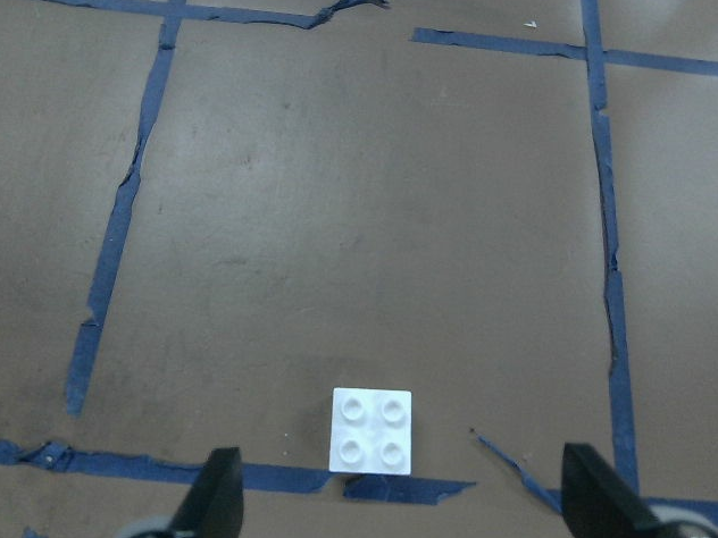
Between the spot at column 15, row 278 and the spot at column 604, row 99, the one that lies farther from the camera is the spot at column 604, row 99.
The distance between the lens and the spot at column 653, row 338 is 9.6 inches.
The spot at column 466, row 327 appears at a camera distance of 9.6 inches.
